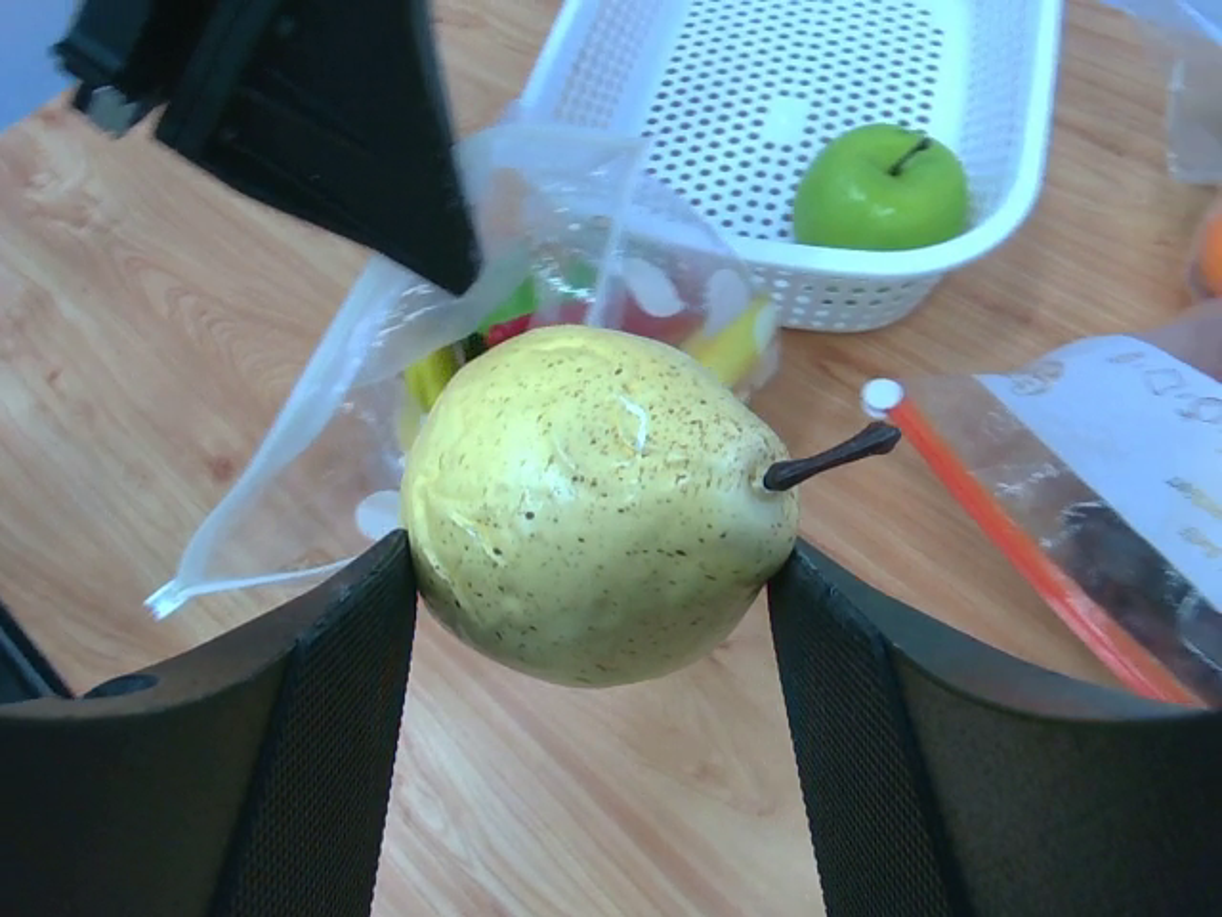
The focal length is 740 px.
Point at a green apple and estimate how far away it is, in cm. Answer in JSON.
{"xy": [884, 190], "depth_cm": 33.4}
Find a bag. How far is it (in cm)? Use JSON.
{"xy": [1083, 453], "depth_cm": 26.4}
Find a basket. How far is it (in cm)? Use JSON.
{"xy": [739, 86], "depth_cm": 46.8}
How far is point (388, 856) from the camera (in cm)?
29.8
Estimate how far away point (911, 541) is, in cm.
33.8
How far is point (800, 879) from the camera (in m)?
0.28
